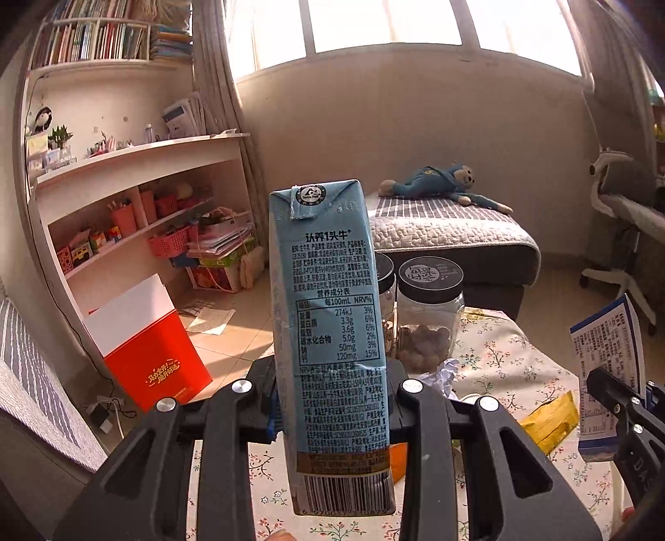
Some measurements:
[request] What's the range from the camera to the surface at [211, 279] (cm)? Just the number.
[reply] 119.9
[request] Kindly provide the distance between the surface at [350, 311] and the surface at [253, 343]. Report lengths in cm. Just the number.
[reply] 86.4
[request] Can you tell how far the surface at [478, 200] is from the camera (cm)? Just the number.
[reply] 68.7
